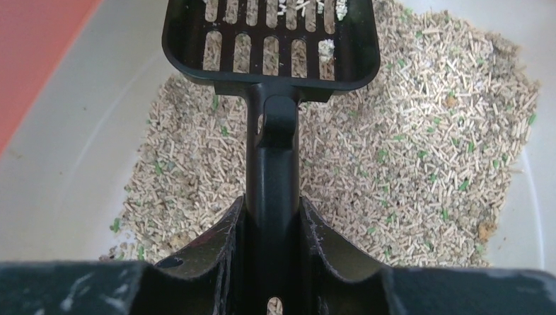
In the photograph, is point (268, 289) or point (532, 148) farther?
point (532, 148)

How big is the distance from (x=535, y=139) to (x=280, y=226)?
0.179m

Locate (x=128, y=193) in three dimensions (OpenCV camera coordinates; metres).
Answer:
(-0.100, 0.024, 0.205)

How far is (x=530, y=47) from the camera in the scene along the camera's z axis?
185 millimetres

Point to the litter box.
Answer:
[68, 132]

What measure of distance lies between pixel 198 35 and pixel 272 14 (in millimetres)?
44

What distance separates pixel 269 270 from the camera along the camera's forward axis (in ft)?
0.365

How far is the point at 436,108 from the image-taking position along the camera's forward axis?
0.200 m

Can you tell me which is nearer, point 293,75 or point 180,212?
point 293,75

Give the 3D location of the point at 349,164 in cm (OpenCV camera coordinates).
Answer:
(4.7, 0.5, 20.1)

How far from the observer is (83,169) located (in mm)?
205

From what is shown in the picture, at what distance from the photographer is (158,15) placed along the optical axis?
246mm

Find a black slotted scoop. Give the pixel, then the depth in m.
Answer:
(272, 139), 0.119 m

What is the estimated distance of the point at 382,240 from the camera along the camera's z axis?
190mm

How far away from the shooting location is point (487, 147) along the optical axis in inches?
7.64

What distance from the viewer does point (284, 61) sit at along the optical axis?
0.535 ft

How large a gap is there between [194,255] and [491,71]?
216 millimetres

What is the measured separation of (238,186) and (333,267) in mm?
132

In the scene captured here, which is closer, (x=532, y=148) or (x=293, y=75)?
(x=293, y=75)
